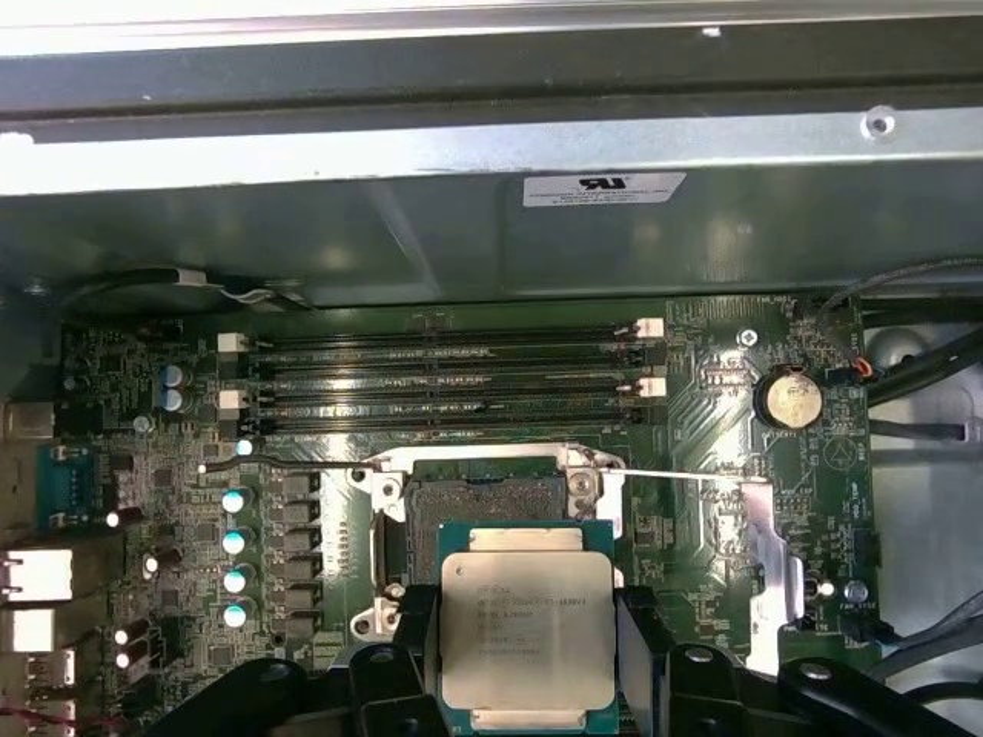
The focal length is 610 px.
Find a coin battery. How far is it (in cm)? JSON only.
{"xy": [791, 396], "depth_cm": 22.0}
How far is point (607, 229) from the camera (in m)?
0.147
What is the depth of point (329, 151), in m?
0.081
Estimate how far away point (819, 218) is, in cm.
13.9
